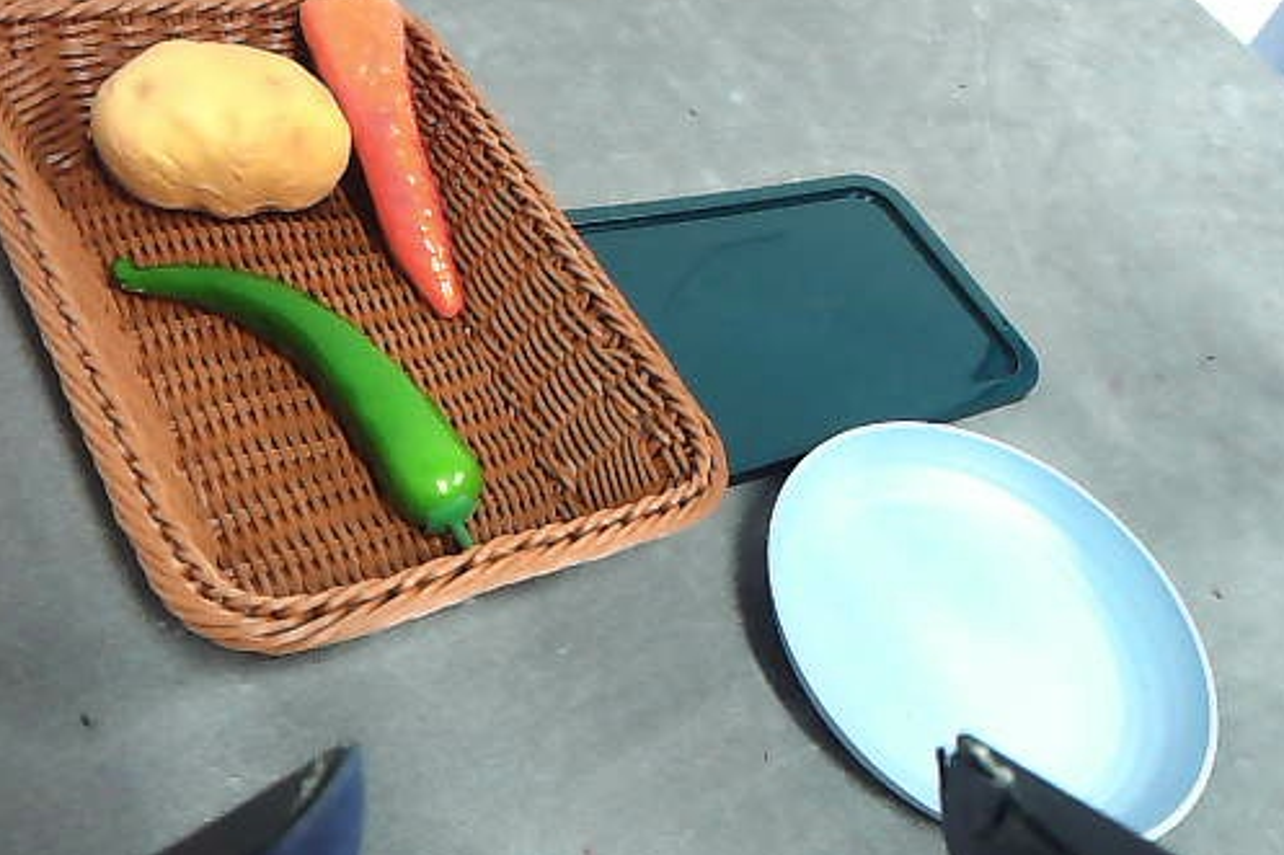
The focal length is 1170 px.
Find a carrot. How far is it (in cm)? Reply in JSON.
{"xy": [386, 114], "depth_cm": 46.3}
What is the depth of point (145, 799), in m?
0.34
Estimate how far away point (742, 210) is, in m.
0.60
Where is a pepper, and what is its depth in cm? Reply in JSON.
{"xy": [329, 373], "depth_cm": 41.1}
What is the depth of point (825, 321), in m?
0.57
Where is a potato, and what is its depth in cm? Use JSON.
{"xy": [220, 130], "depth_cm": 42.5}
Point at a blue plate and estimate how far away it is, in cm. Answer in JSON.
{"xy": [1156, 698], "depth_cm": 48.0}
